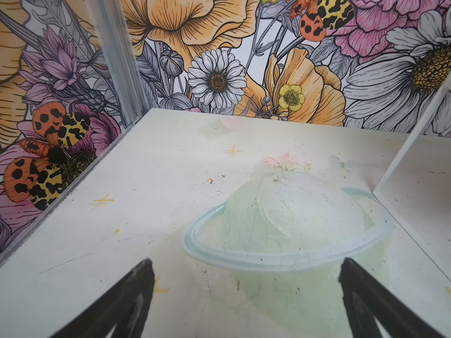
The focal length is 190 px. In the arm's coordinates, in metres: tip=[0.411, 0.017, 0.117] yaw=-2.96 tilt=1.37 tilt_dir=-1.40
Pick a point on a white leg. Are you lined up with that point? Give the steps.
White leg: pixel (417, 125)
Spot straight below the gripper: (238, 332)
Error right in the picture ≈ 0.197 m
Error up in the picture ≈ 0.151 m
Picture right, in the arm's axes = (cos(yaw), sin(yaw)) = (cos(-2.96), sin(-2.96)) = (-0.984, -0.181)
Picture up, in the arm's axes = (-sin(yaw), cos(yaw)) = (0.181, -0.984)
Move = error right · picture right + error up · picture up = 0.197 · (-0.984, -0.181) + 0.151 · (0.181, -0.984) = (-0.167, -0.184) m
Goal = tip + move = (0.411, 0.017) + (-0.167, -0.184) = (0.244, -0.167) m
Distance to move = √((-0.167)² + (-0.184)²) = 0.248 m
Lined up (within 0.02 m)? 0.248 ≥ 0.02, so no
